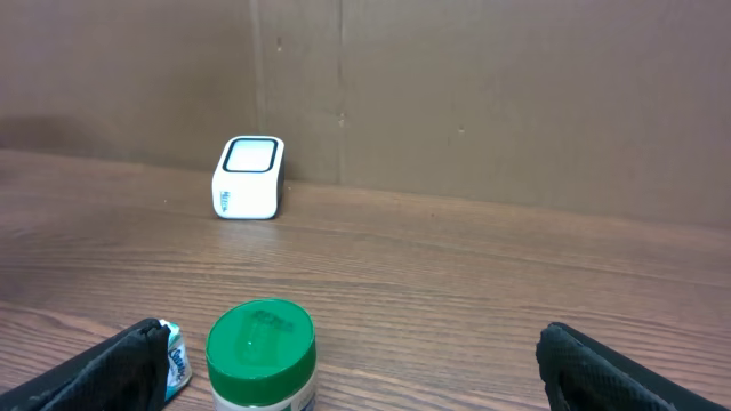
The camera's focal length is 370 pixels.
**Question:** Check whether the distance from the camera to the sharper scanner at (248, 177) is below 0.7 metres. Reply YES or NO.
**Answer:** YES

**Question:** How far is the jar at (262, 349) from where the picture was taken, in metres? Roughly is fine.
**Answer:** 0.21 metres

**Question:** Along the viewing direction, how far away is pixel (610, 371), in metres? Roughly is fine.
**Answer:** 0.07 metres

